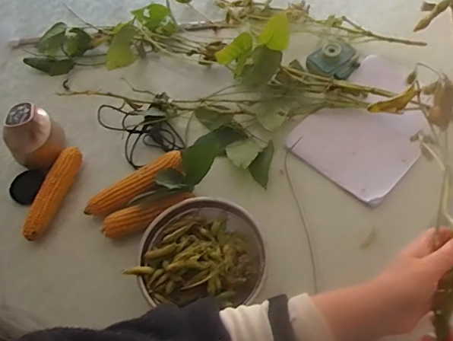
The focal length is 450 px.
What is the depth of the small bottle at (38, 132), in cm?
85.1
